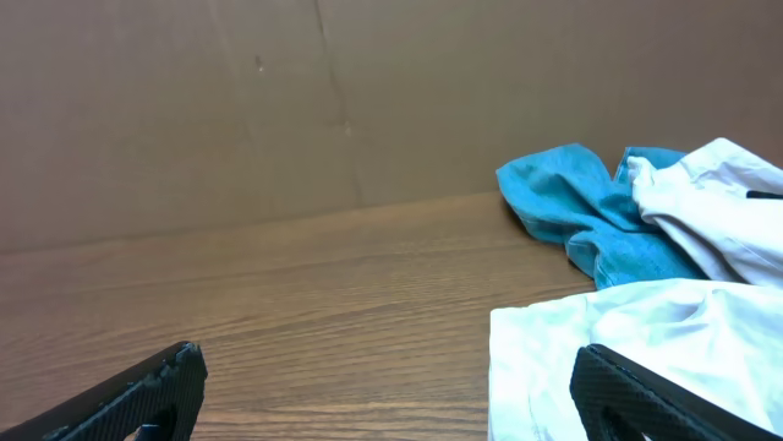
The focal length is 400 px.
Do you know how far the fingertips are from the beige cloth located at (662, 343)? 20.9 cm
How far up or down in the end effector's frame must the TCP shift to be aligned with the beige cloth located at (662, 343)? 8.8 cm down
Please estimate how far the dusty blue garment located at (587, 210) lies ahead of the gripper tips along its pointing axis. 32.6 cm
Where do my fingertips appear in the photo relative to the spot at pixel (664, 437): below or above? above
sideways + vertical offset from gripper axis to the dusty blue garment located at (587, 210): 21.6 cm right, 9.9 cm down
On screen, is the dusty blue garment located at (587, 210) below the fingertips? no
